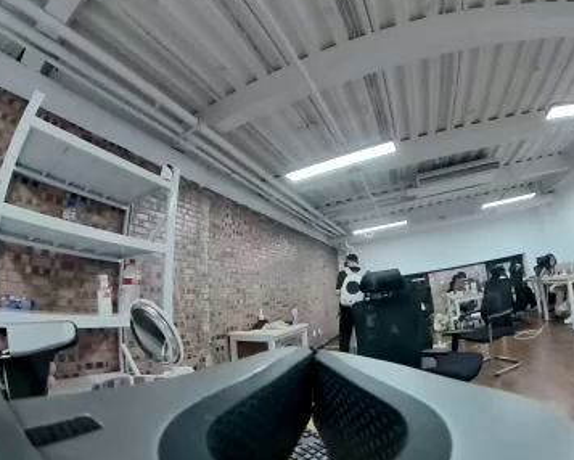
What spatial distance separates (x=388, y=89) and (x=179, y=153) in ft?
6.978

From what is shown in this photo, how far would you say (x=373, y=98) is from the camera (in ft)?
7.058

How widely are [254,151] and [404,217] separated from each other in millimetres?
3272

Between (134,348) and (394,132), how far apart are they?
329.8 cm

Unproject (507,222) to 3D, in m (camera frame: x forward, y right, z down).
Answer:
(3.713, 4.361, -0.151)

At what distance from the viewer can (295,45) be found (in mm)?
1627

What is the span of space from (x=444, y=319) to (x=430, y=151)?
3306 millimetres

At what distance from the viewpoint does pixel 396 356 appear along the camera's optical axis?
4.560 ft

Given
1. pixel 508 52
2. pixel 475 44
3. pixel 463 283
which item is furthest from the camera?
pixel 463 283

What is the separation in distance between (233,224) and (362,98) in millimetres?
1980

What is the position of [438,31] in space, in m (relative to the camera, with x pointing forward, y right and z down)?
(1.231, 1.019, -1.421)

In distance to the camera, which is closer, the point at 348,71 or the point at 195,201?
the point at 348,71

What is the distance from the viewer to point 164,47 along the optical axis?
154.1cm

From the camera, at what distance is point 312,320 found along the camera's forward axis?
4141mm

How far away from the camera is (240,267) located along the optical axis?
2.851m

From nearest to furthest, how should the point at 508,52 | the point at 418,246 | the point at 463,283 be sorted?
1. the point at 508,52
2. the point at 463,283
3. the point at 418,246

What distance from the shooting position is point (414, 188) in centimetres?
358.2

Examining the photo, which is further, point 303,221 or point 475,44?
point 303,221

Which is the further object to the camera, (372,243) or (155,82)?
(372,243)

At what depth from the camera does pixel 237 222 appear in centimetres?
295.3

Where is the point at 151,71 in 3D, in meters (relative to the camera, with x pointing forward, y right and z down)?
(1.731, -1.158, -1.306)

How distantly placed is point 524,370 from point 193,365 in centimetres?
315.5

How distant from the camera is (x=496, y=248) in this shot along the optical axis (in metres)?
3.786
